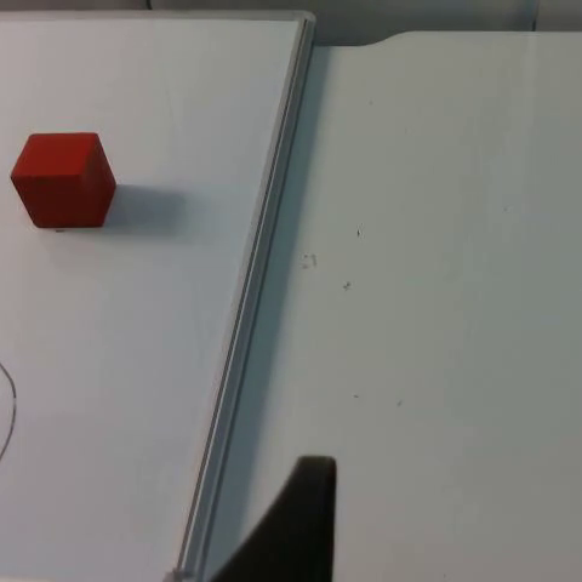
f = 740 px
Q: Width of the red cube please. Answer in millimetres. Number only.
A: 71
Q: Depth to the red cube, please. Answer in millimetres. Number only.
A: 519
